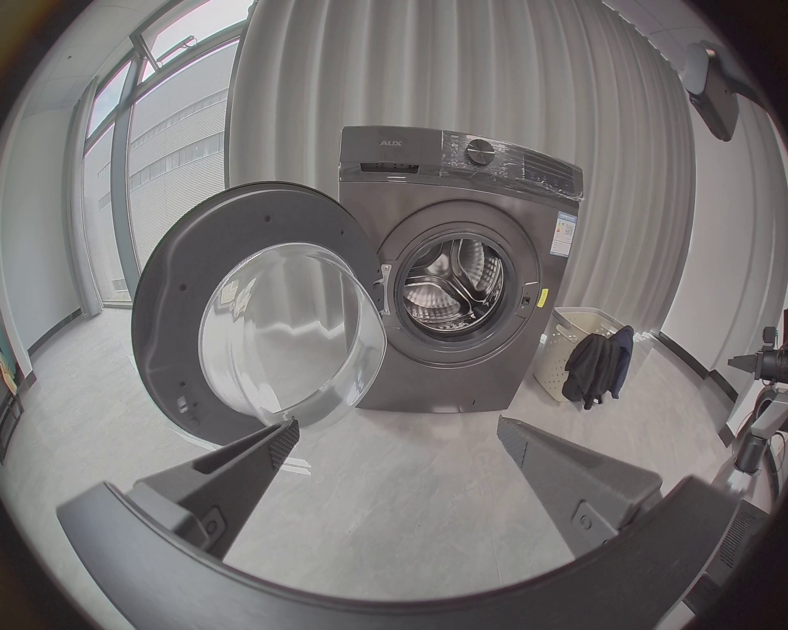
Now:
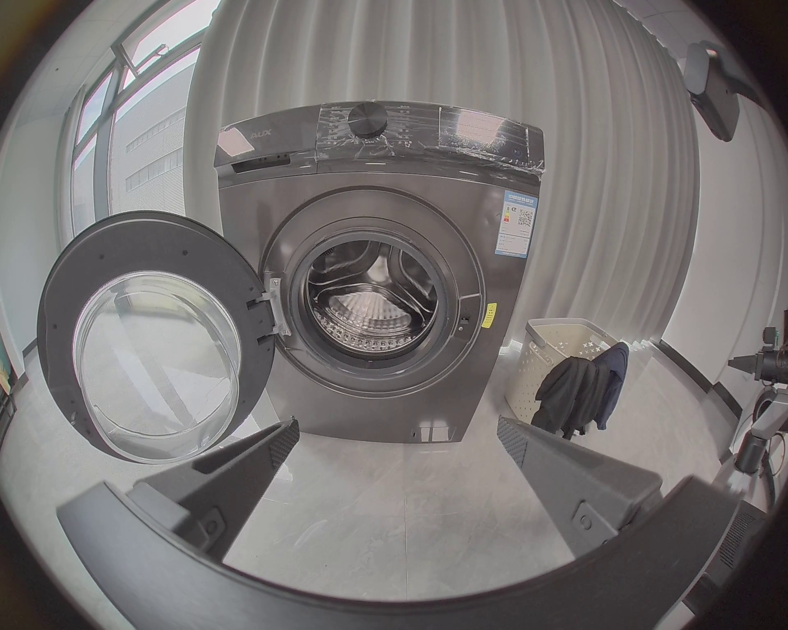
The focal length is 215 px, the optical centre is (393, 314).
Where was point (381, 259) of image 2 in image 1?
[443, 256]
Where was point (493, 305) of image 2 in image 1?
[545, 290]
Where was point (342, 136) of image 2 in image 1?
[462, 161]
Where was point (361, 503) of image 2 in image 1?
[437, 465]
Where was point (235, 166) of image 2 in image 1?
[363, 166]
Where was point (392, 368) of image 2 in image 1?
[469, 341]
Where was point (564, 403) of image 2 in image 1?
[589, 370]
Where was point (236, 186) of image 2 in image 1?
[362, 183]
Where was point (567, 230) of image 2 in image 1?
[580, 234]
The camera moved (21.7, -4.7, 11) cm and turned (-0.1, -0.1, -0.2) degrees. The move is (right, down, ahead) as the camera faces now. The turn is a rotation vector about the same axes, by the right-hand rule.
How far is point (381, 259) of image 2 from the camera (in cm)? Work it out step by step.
Match in image 1: (443, 256)
Lens distortion: small
Without the rotation = (443, 256) rotated by (0.1, 0.1, 0.2) degrees = (444, 256)
Parallax in x = 444 − 381 = 63 px
Pixels from centre = 444 − 393 = 51 px
Depth = (focal length × move right − pixels from centre × move ahead) ÷ parallax = (215 × 21.7 − 51 × 11) ÷ 63 = (4665.5 − 561) ÷ 63 = 4104.5 ÷ 63 = 65.2 cm
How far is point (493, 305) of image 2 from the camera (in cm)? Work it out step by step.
Match in image 1: (545, 290)
Lens distortion: too large to triangulate
Depth by eye ≈ 39.2 cm
